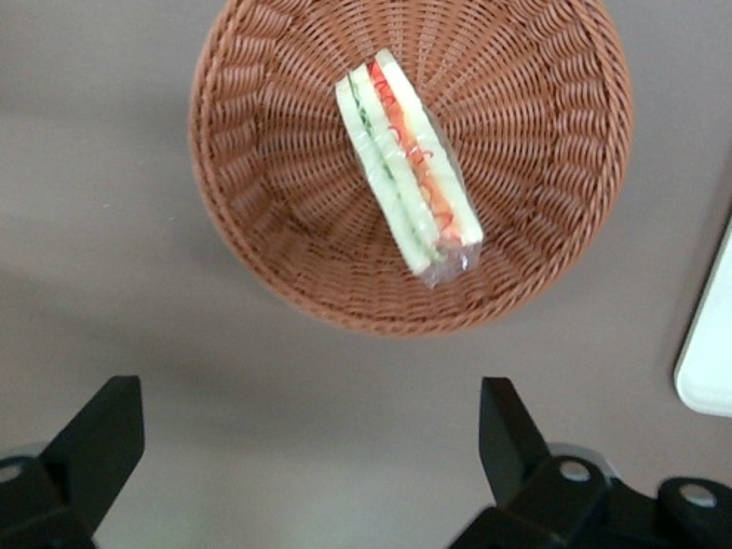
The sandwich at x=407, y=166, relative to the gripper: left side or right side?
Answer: Right
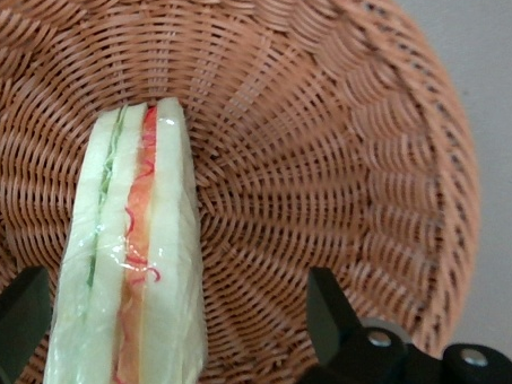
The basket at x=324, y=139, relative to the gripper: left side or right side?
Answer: Right
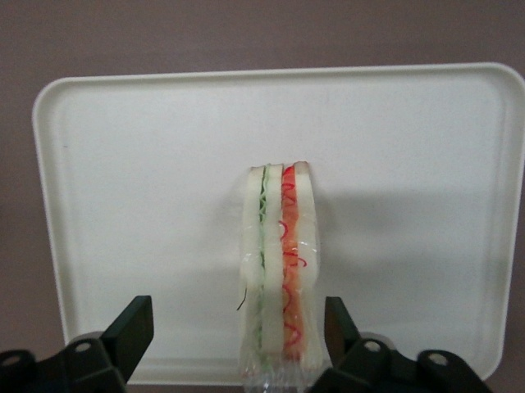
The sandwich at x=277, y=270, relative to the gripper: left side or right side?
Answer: Right
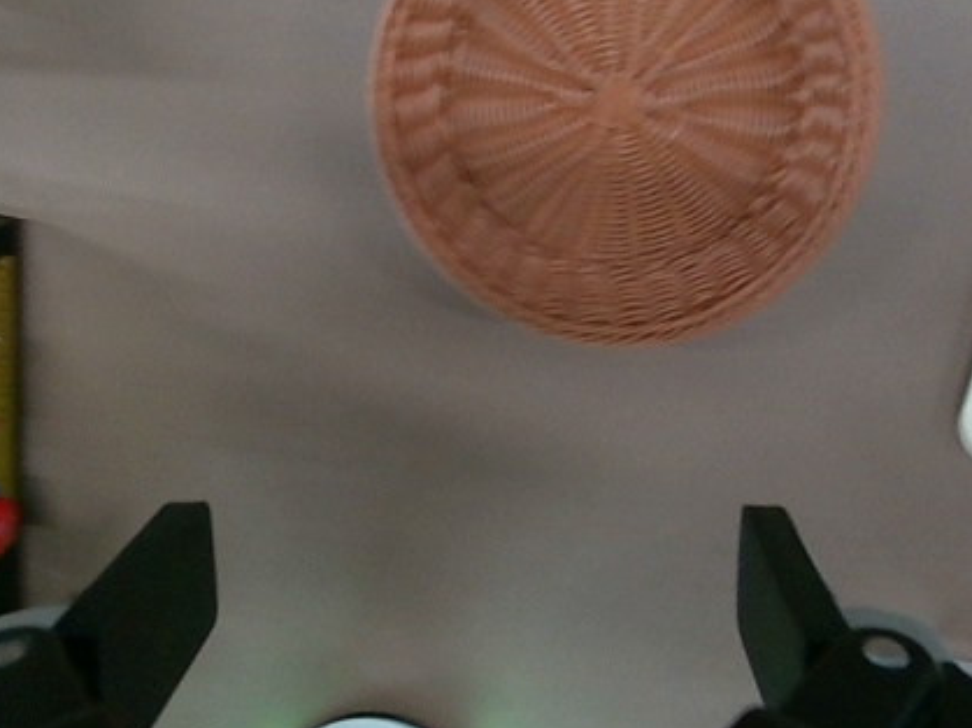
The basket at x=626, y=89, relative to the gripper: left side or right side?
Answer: Right
